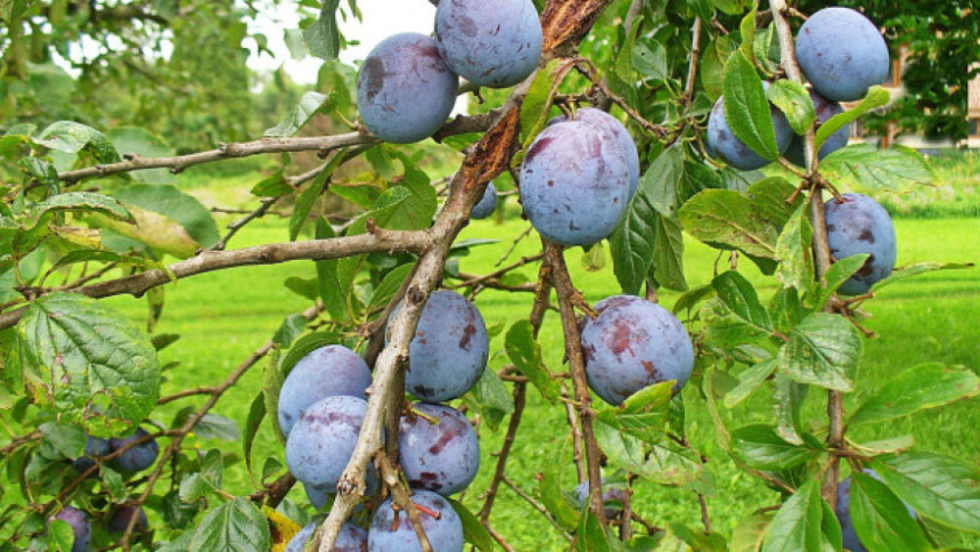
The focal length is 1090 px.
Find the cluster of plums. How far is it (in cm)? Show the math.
Pixel: (829, 76)
Edge pixels: (728, 163), (874, 26)
Apparent span = sqrt((874 - 728)^2 + (163 - 26)^2) = 200 px
Real span ≈ 7.6 cm
Distance = focal length * real span / apparent span = 1090 * 7.6 / 200 = 41.4 cm
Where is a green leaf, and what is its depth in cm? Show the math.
Pixel: (89, 363)
Edge pixels: (30, 306), (145, 417)
Apparent span = sqrt((145 - 30)^2 + (417 - 306)^2) = 160 px
Real span ≈ 5.0 cm
Distance = focal length * real span / apparent span = 1090 * 5.0 / 160 = 34.1 cm
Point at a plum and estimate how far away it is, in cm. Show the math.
Pixel: (574, 183)
Edge pixels: (574, 120), (574, 244)
Apparent span = 244 - 120 = 124 px
Real span ≈ 3.8 cm
Distance = focal length * real span / apparent span = 1090 * 3.8 / 124 = 33.4 cm
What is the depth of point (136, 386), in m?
0.342
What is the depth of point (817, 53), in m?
0.410
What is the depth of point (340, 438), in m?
0.322
